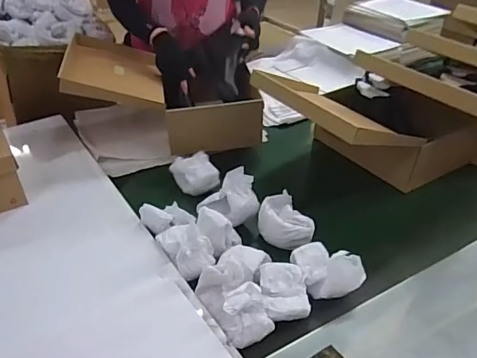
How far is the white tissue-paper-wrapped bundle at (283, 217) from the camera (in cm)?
90.9
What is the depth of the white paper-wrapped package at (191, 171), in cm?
105.8
